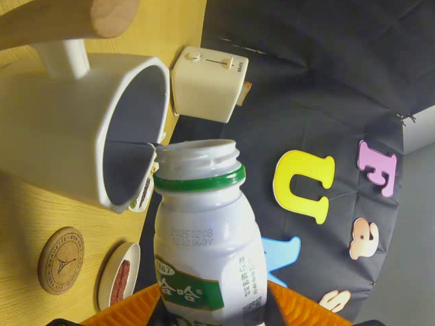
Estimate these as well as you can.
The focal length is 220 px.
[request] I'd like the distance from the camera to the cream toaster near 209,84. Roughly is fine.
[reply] 22in
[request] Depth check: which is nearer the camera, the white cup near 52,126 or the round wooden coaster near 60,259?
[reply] the white cup
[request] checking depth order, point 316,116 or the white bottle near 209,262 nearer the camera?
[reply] the white bottle near 209,262
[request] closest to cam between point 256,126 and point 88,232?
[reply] point 88,232
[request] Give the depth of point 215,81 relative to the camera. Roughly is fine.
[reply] 21in
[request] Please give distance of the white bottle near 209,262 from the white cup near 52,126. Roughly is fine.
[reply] 3in
